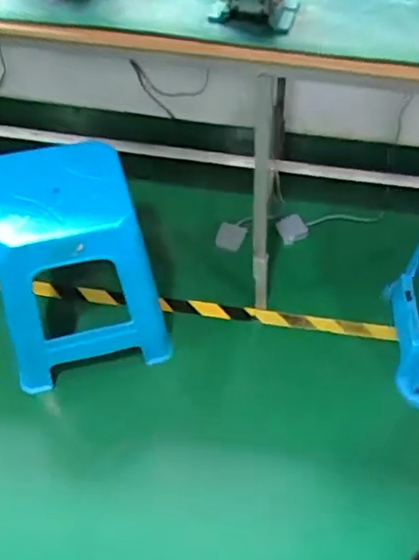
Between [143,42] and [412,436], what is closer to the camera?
[143,42]

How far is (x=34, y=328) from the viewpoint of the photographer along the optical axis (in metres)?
1.354

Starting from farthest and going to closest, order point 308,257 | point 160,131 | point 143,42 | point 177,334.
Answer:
point 160,131 > point 308,257 > point 177,334 > point 143,42

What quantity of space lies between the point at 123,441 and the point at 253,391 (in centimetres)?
35.3

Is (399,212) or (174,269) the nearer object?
(174,269)

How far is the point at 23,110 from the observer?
2042 millimetres

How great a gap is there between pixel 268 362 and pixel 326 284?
1.047ft

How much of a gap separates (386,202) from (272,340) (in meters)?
0.550

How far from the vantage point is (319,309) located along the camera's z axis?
5.834ft

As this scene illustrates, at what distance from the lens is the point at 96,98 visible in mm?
1919

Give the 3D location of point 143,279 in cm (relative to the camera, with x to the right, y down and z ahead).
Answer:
(-14.2, -0.2, 133.1)

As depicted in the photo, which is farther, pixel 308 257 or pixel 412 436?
pixel 308 257

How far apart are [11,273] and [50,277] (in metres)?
0.363

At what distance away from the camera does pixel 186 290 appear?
1.605m

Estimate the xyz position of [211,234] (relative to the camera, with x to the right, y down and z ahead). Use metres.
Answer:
(0.005, -0.130, 1.760)

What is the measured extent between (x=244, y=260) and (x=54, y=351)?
0.583 m

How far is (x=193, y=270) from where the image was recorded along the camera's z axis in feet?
5.356

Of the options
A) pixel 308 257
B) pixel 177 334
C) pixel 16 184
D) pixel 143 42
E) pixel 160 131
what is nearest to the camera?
pixel 143 42

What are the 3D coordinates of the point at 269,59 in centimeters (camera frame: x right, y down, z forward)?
(10.5, -38.3, 105.9)

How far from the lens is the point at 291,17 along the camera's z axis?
1.105 metres

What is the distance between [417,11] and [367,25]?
0.449 ft

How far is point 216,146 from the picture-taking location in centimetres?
211.5

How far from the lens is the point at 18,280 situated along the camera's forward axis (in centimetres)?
125.7
